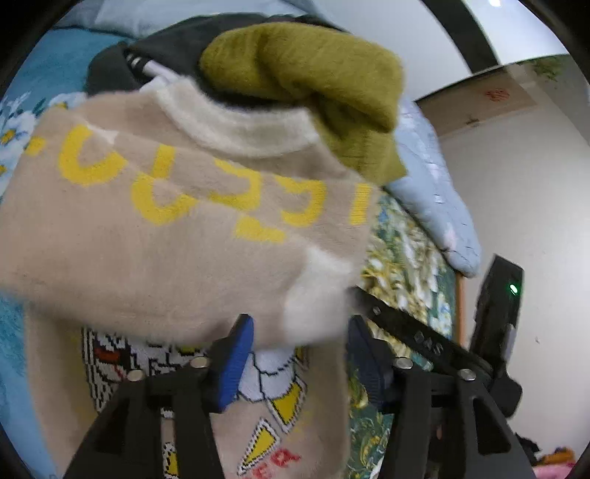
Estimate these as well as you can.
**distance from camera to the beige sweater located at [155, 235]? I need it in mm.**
114 mm

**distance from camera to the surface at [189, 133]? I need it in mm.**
155 mm

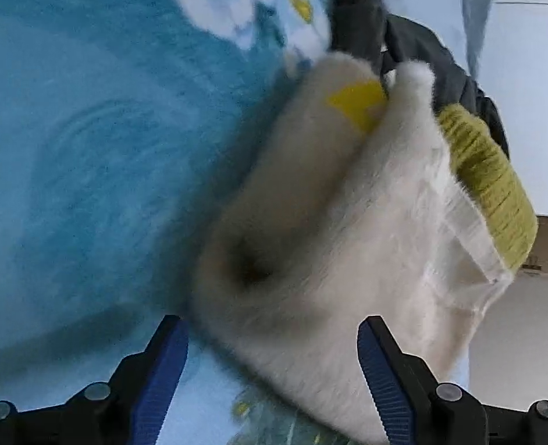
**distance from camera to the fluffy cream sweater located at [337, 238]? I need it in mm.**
150 mm

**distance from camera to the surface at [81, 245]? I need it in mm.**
110 mm

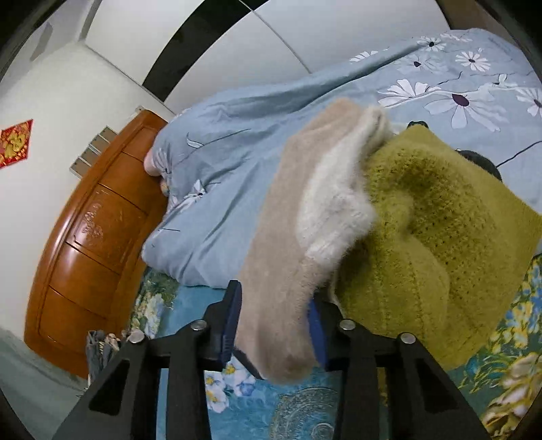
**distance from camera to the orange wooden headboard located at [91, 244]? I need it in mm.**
778 mm

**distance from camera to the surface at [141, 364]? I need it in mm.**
52 mm

